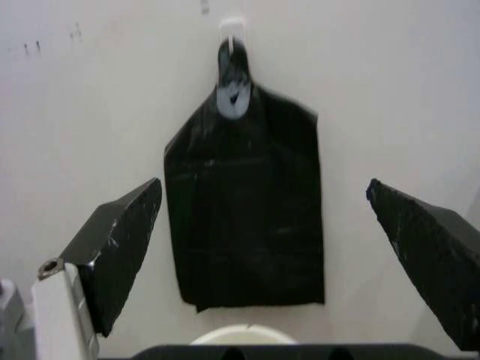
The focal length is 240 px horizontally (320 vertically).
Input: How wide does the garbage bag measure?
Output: 30.4 cm
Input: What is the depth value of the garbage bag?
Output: 47.4 cm
